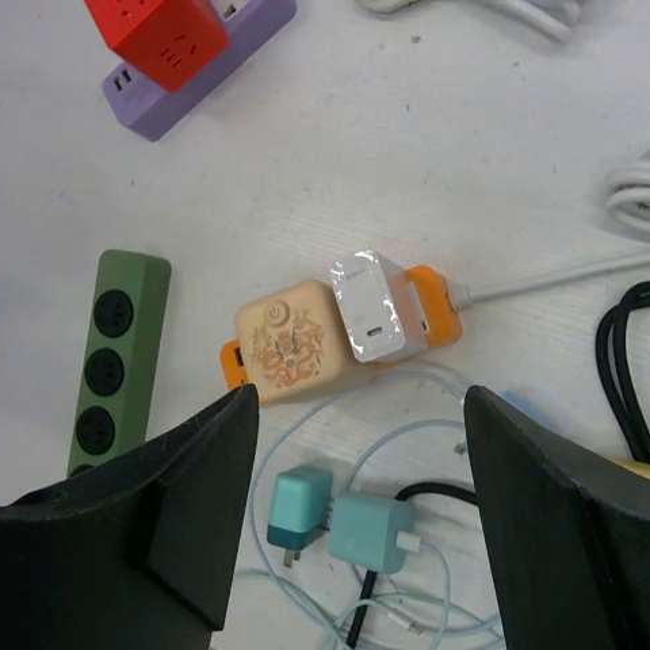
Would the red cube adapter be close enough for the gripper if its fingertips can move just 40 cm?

Yes

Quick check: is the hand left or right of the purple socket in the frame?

right

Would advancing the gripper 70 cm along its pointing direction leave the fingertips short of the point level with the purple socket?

No

